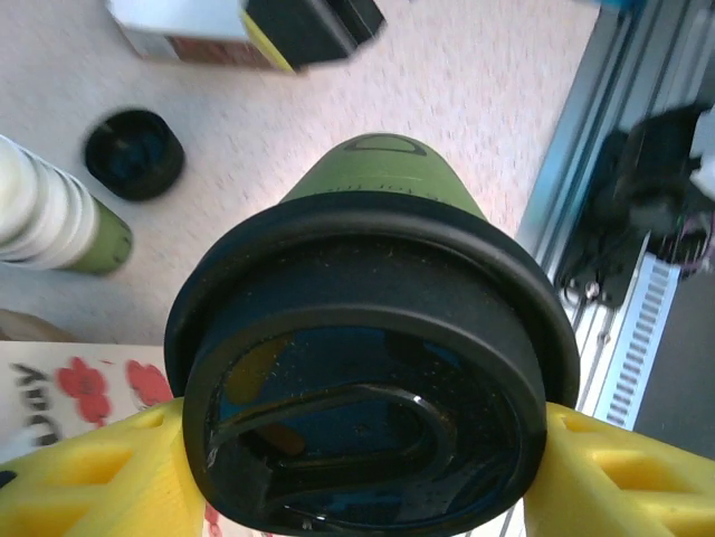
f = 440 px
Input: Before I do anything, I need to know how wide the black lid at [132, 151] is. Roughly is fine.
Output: approx. 9 cm
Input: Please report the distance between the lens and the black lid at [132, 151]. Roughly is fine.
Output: approx. 45 cm
